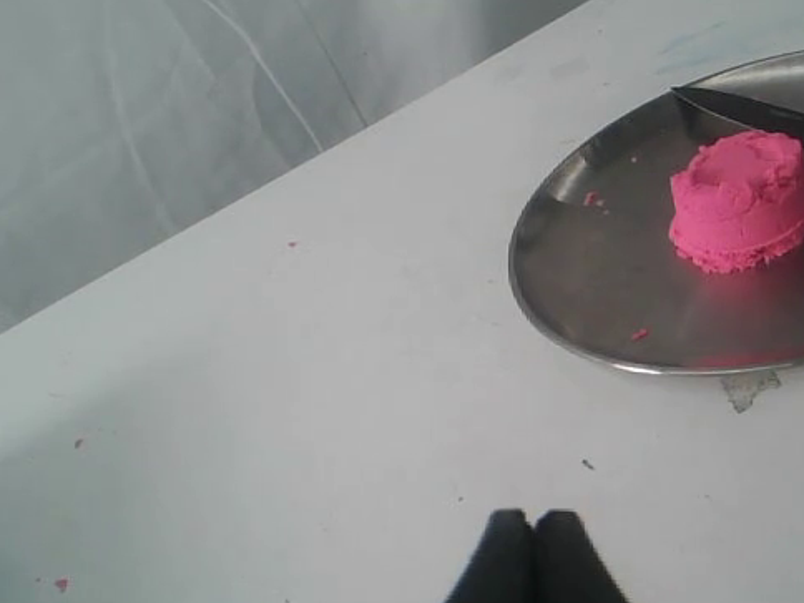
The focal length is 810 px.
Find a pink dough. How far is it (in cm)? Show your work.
Pixel: (750, 198)
Edges: (714, 143), (772, 259)
Size in pixels = sqrt((772 - 714)**2 + (259 - 143)**2) = 130 px
Real size ~ 6.4 cm
Depth = focal length * real size / size in pixels = 810 * 6.4 / 130 = 39.9 cm
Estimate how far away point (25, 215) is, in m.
0.756
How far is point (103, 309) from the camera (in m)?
0.642
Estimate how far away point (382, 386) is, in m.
0.430
